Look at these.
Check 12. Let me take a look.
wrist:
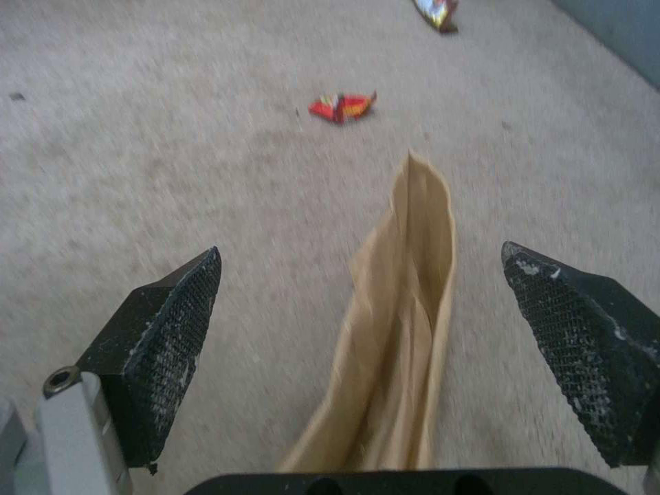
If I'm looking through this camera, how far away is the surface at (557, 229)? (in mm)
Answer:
302
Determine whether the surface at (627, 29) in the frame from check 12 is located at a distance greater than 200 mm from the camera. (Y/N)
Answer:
Y
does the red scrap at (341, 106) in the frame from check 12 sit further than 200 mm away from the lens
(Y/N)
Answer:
Y
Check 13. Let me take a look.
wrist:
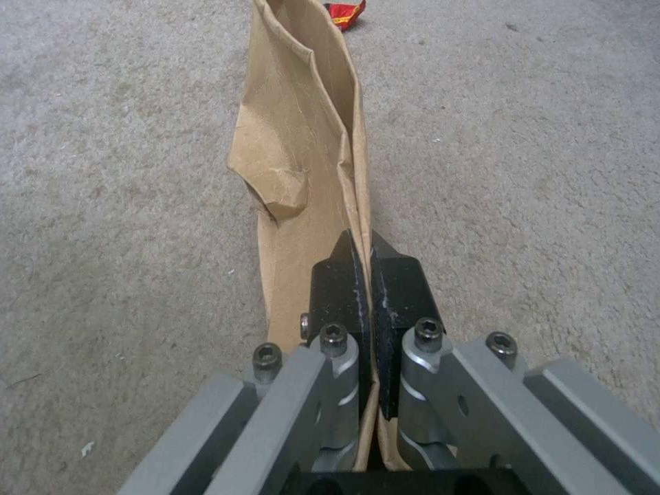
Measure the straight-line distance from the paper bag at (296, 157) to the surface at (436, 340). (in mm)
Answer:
126
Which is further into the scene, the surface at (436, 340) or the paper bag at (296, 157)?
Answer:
paper bag at (296, 157)
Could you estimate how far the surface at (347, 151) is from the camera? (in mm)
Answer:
143
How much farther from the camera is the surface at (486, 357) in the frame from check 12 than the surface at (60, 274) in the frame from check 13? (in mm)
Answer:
33
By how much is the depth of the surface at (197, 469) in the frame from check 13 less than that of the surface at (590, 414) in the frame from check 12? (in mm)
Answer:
21
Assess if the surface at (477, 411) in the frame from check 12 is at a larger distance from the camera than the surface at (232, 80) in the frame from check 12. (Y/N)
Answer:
N
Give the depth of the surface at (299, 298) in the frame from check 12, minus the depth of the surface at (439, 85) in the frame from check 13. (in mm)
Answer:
-47
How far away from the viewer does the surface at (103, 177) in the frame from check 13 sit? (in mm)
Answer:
239
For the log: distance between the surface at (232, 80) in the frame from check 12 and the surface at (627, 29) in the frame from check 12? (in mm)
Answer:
577
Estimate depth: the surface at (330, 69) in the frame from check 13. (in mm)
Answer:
162
